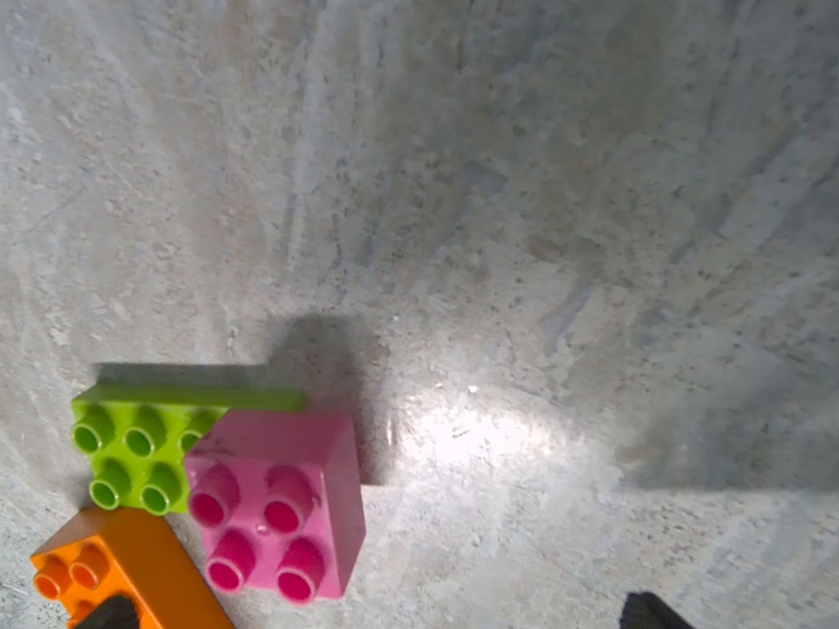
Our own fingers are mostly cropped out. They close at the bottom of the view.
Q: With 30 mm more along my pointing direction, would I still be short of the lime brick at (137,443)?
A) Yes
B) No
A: A
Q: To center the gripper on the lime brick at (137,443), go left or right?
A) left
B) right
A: A
